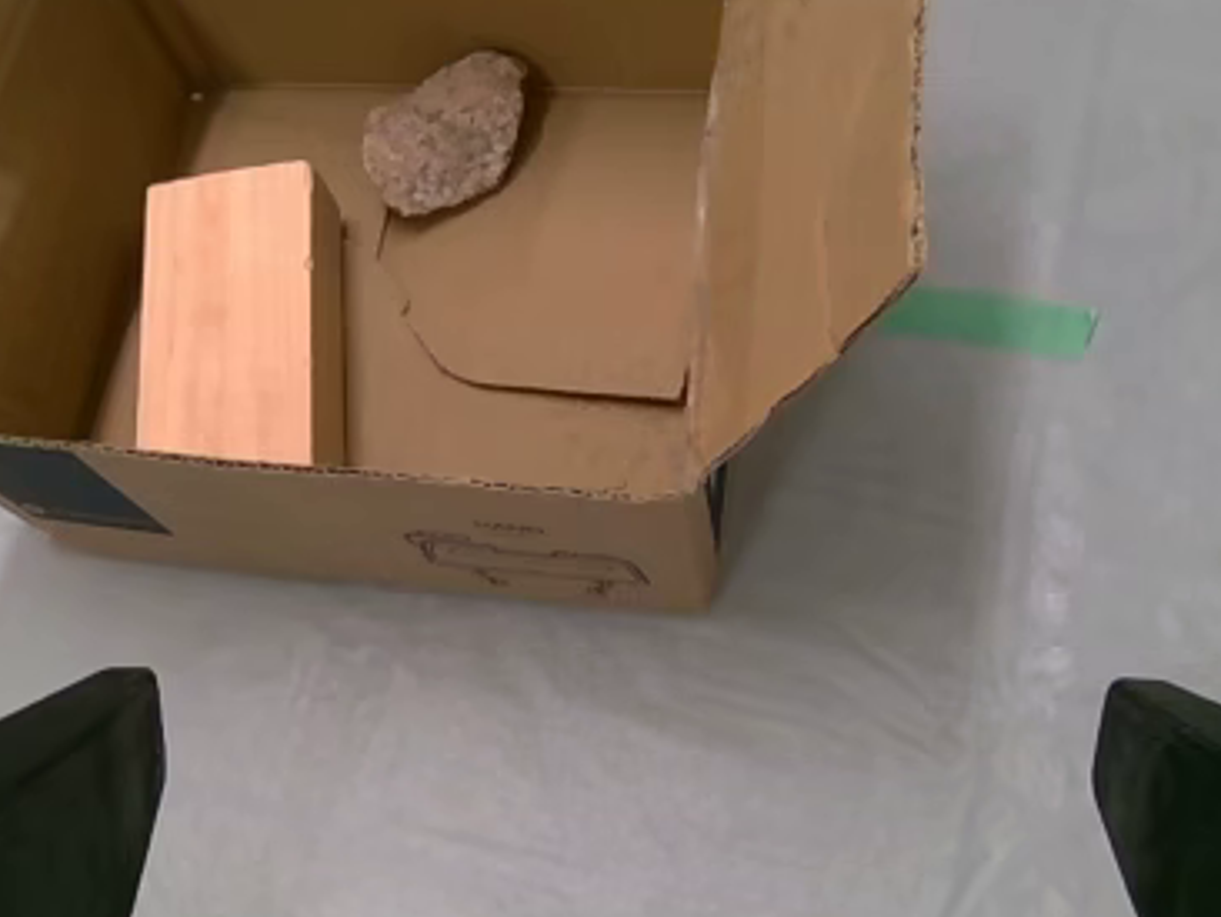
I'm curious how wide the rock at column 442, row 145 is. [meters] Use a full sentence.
In reality, the rock at column 442, row 145 is 0.059 meters wide.

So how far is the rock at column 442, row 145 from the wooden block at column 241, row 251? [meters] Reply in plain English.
Straight-line distance, the rock at column 442, row 145 to the wooden block at column 241, row 251: 0.080 meters.

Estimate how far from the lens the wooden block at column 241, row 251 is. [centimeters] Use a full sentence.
From the viewpoint of this photo, the wooden block at column 241, row 251 is 42.2 centimeters away.

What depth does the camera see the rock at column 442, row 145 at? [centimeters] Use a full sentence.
From where the picture was taken, the rock at column 442, row 145 is about 44.7 centimeters away.

